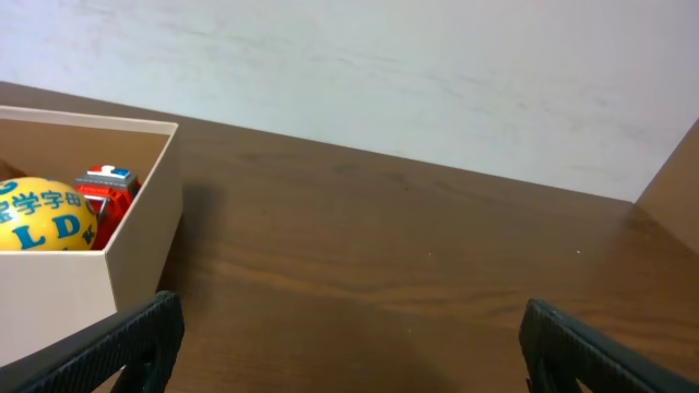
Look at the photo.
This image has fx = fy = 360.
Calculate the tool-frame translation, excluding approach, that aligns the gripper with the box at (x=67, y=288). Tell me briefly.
Go 15 centimetres to the left and 5 centimetres down.
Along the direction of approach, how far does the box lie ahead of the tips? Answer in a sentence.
Only counting the approach direction, the box is forward of the fingertip plane by 8 centimetres.
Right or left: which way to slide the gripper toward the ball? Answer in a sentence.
For alignment with the ball, the direction of travel is left.
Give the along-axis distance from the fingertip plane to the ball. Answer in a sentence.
The forward offset of the ball from the gripper's fingertips along the tool axis is 11 centimetres.
